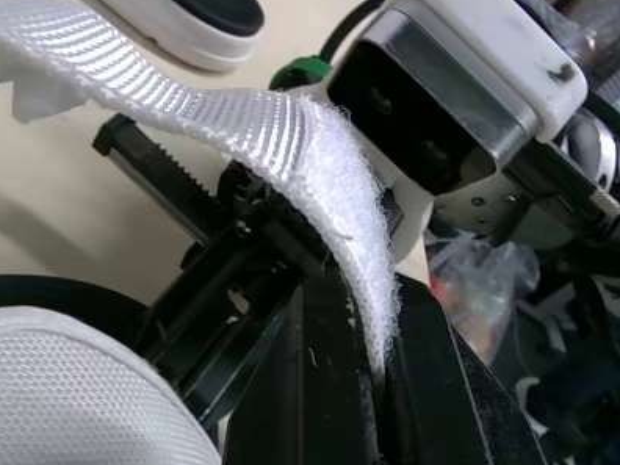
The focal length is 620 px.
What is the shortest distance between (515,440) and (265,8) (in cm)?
39.7

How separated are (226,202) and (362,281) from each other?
0.114 m

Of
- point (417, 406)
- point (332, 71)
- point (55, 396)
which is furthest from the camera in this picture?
point (332, 71)

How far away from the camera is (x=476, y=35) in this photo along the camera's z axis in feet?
0.394

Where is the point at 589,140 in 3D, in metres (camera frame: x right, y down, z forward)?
(0.099, -0.033, 0.220)

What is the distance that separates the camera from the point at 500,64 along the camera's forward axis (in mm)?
121

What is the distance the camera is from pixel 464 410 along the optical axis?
63mm

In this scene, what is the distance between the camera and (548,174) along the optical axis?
0.139 m

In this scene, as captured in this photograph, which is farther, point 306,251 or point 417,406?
point 306,251

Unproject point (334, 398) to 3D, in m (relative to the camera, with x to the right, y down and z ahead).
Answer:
(0.002, 0.017, 0.062)

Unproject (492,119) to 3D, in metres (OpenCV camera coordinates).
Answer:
(0.036, -0.022, 0.123)

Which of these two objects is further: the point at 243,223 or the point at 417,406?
the point at 243,223

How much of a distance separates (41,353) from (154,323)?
4.3 centimetres

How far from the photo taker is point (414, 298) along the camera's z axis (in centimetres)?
7.8

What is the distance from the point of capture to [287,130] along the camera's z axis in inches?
2.79

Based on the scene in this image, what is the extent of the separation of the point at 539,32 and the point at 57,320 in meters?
0.107

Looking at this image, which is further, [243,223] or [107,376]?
[243,223]

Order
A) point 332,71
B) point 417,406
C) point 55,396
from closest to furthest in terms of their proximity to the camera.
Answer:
point 417,406 → point 55,396 → point 332,71

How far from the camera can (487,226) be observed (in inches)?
9.79

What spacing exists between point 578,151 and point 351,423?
0.627 ft

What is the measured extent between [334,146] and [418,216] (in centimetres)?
11.5

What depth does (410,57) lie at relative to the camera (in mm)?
121

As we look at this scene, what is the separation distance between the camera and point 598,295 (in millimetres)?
296
